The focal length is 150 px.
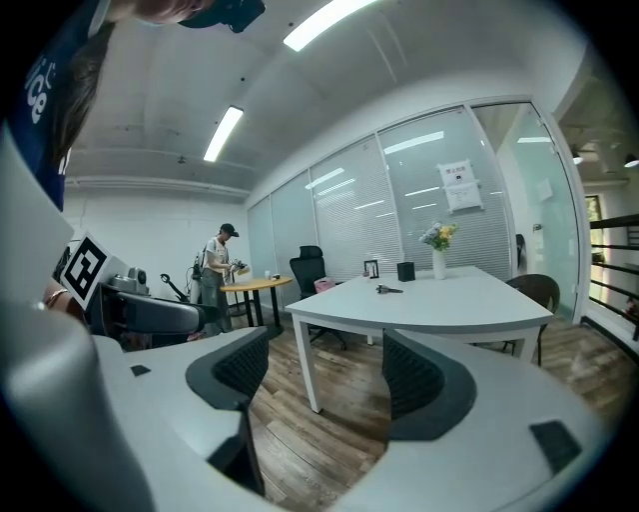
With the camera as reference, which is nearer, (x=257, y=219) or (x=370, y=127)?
(x=370, y=127)

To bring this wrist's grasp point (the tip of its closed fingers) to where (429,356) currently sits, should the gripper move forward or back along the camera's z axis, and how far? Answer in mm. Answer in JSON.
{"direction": "back", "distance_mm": 55}

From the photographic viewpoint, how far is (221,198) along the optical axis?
3210mm

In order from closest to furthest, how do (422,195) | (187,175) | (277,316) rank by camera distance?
(422,195)
(277,316)
(187,175)

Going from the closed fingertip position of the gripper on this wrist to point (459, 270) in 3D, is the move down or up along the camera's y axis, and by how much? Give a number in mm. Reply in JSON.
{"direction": "down", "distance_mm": 51}

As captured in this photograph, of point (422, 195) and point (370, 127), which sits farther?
point (370, 127)

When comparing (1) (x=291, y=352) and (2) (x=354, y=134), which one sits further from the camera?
(2) (x=354, y=134)

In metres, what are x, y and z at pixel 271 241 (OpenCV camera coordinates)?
(-0.966, -0.289, 2.901)

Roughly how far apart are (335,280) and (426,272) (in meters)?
1.15

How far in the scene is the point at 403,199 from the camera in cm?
138.4

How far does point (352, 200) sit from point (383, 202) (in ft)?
1.27

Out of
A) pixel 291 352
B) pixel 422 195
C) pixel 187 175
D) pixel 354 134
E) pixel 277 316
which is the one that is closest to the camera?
pixel 422 195

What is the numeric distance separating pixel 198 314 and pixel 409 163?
188.0 centimetres

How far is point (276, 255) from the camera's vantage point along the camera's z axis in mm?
2813

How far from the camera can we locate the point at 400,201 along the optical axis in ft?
4.62

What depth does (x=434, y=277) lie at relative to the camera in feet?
2.77

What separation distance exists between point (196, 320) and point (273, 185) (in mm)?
3133

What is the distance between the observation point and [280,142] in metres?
2.56

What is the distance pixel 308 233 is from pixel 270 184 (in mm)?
1510

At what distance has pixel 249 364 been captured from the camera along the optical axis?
0.216 ft

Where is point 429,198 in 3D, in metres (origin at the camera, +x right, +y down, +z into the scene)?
(1.061, -0.557, 1.222)

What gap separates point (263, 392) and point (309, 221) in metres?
2.08

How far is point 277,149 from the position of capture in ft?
8.64

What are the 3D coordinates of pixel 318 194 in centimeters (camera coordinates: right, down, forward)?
(-2.8, -88.8, 208.8)

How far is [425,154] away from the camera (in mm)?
1176

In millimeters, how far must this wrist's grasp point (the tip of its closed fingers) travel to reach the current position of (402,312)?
485

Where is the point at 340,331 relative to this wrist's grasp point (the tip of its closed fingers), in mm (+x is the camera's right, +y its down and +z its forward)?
(269, 889, 1661)
